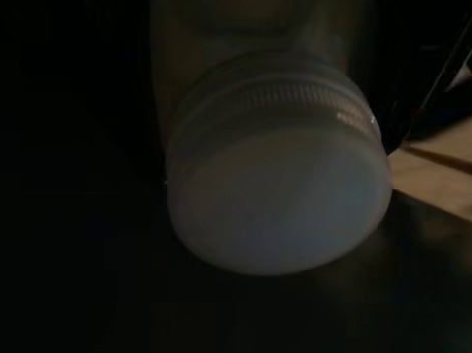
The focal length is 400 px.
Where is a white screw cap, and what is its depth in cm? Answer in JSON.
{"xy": [283, 181], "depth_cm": 6.3}
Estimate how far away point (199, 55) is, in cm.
6.5
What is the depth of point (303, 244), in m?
0.068
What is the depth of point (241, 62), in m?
0.063
